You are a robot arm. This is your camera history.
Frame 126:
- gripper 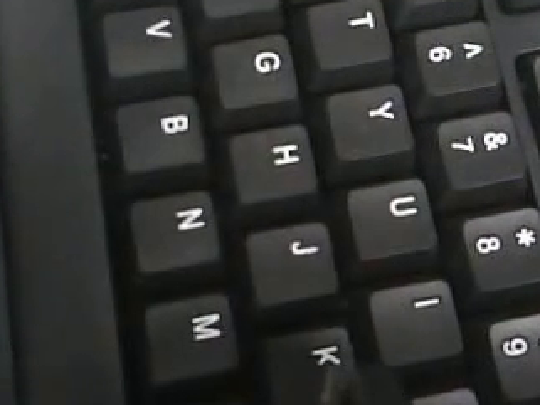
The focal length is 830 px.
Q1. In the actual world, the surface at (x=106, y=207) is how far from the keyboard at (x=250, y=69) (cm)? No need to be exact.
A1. Around 4 cm, point to point.

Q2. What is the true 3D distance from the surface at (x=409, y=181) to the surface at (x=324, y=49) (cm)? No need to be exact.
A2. Around 3 cm, point to point.

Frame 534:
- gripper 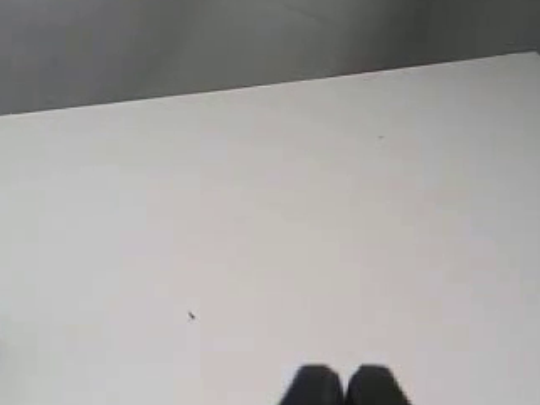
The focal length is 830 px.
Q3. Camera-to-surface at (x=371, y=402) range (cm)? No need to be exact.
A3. Estimated at 10 cm.

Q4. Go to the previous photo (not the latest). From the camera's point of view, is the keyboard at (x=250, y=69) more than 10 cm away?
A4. Yes

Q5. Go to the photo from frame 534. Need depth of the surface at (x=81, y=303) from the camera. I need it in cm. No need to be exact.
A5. Approximately 44 cm.

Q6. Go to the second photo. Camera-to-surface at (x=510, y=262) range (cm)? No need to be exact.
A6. The camera is 44 cm from the surface at (x=510, y=262).

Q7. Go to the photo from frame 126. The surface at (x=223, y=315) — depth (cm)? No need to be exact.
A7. About 14 cm from the camera.

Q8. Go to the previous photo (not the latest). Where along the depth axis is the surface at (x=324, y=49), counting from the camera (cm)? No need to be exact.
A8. The depth is 16 cm.

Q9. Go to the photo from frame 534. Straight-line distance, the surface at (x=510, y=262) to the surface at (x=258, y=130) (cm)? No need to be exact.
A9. 23 cm

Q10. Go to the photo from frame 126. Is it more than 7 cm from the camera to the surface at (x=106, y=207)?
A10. Yes

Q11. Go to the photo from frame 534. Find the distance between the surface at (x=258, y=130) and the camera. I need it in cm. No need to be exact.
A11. Roughly 60 cm from the viewpoint.

